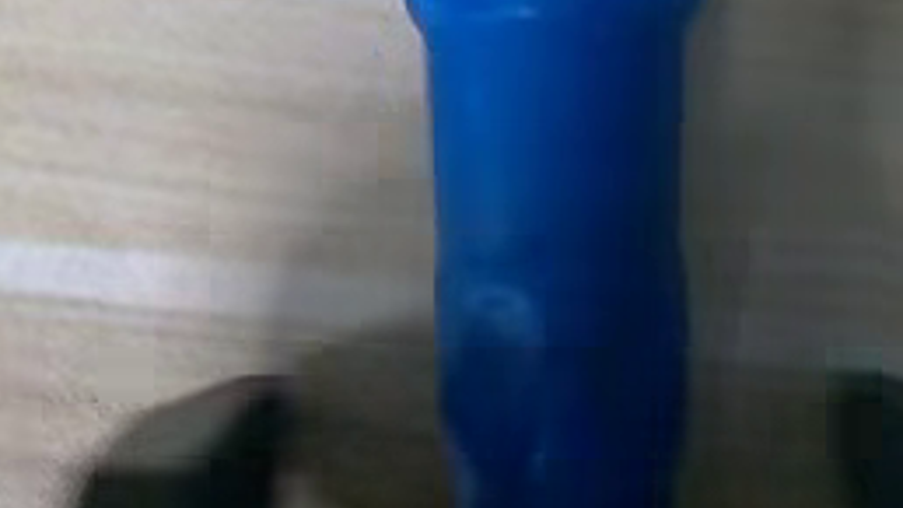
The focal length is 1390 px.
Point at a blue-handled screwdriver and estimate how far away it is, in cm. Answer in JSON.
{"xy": [558, 366], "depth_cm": 9.0}
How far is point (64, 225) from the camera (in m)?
0.106
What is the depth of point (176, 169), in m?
0.106
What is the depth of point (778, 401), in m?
0.103
